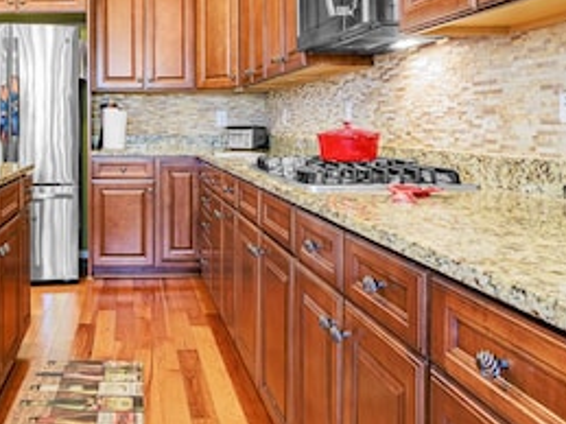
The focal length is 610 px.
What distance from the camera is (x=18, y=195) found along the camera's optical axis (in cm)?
239

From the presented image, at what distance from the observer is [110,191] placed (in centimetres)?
406

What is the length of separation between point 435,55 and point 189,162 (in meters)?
2.15

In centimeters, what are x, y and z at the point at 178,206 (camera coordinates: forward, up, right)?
(419, 4, -74)

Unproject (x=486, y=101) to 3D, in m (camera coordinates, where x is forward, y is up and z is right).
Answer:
(2.11, 0.36, 0.61)

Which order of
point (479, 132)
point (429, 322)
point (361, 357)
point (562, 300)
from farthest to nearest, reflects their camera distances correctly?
point (479, 132)
point (361, 357)
point (429, 322)
point (562, 300)

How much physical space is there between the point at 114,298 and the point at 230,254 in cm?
124

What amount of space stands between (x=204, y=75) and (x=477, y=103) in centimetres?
252

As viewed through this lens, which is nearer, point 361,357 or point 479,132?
point 361,357

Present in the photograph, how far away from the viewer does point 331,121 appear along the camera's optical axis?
3.55 m

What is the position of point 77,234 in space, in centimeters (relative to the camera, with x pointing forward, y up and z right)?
(400, -17, -140)

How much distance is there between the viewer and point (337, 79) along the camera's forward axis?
11.2 ft

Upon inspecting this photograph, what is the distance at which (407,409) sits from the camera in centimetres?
119

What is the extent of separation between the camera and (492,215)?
1.47 m

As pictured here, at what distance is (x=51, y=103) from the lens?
378cm

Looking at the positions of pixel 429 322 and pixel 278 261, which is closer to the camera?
pixel 429 322

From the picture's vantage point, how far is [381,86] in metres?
2.87

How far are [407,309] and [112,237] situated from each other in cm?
324

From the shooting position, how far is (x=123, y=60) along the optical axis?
4240 mm

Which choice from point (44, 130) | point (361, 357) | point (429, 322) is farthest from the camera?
point (44, 130)

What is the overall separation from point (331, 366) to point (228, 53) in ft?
9.72

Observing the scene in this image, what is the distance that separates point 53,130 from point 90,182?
46 centimetres
